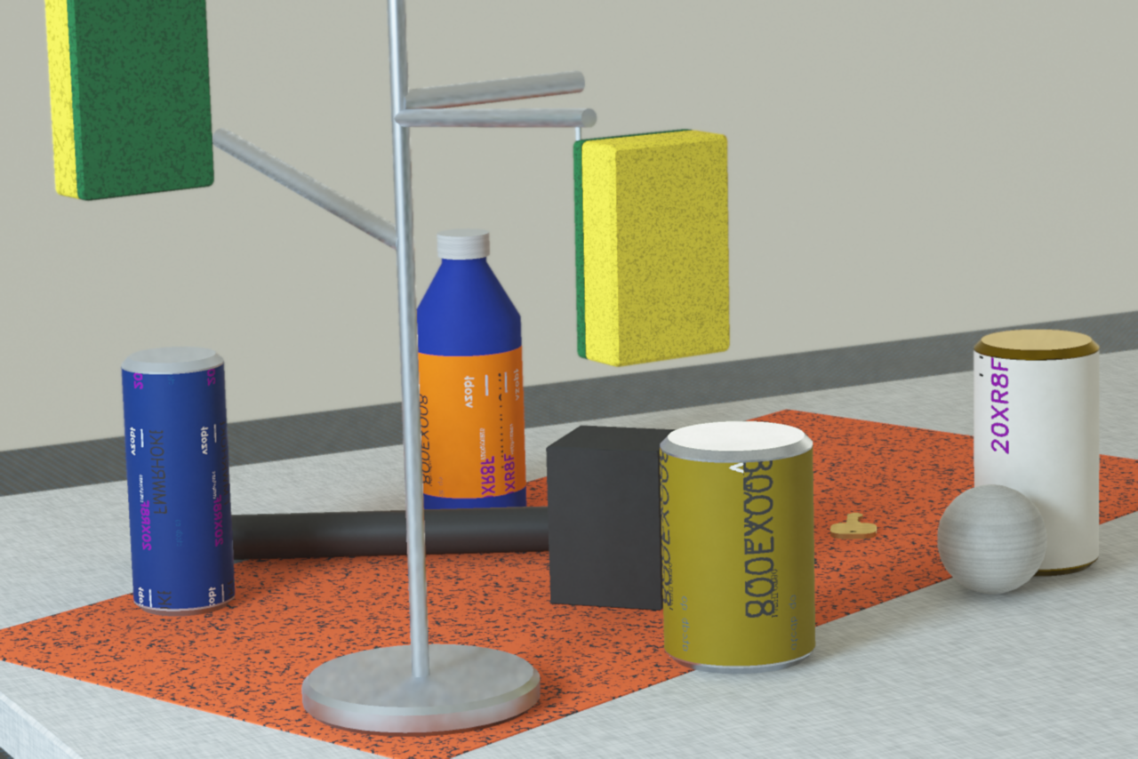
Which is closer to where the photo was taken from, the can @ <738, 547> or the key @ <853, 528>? The can.
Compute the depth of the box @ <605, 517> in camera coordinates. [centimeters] About 178 centimetres.
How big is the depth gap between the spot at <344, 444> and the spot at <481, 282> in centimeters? About 444 centimetres.
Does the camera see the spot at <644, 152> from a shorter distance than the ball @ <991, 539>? Yes.
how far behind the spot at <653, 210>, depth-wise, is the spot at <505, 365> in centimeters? About 52 centimetres.
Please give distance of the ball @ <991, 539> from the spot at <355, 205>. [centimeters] About 39 centimetres.
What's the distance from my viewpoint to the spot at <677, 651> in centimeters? About 167 centimetres.
